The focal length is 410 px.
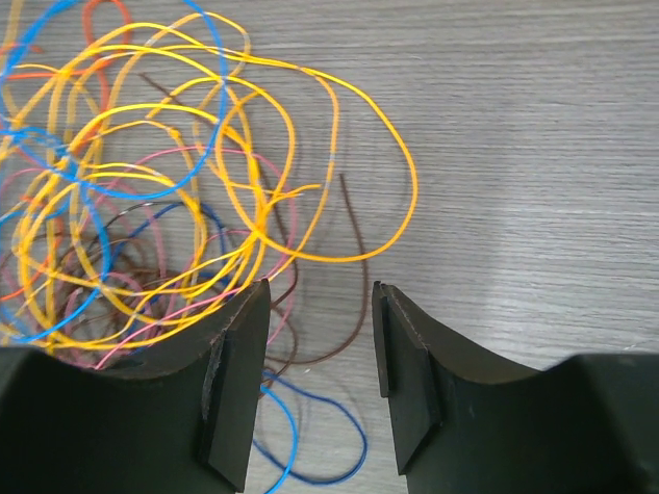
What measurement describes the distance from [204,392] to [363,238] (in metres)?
0.147

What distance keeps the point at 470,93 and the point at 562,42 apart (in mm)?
50

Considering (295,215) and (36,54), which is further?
(36,54)

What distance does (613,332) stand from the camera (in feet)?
0.634

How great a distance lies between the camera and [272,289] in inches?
8.66

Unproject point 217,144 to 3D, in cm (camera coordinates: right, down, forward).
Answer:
(-6.1, -5.6, 22.0)

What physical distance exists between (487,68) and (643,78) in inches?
2.83

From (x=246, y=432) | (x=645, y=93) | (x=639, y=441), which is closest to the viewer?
(x=639, y=441)

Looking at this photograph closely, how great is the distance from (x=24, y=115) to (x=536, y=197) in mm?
296

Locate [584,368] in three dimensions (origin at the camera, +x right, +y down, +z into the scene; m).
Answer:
(0.022, 0.011, 0.035)

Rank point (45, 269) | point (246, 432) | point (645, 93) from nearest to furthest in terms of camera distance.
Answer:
point (246, 432) < point (645, 93) < point (45, 269)

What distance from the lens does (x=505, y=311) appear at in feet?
0.661

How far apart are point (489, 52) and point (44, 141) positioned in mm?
245

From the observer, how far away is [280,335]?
0.218 meters

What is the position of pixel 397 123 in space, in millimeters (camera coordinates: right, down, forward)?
(35, -64, 211)

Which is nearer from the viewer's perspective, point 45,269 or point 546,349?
point 546,349

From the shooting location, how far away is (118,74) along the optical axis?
235 mm

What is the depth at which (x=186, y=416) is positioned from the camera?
2.61 inches

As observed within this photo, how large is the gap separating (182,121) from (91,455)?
0.700 feet

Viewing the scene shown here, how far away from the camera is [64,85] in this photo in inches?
9.46

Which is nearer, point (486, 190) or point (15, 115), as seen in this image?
point (486, 190)

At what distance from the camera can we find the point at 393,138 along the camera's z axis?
8.30 inches

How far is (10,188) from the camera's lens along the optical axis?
247mm
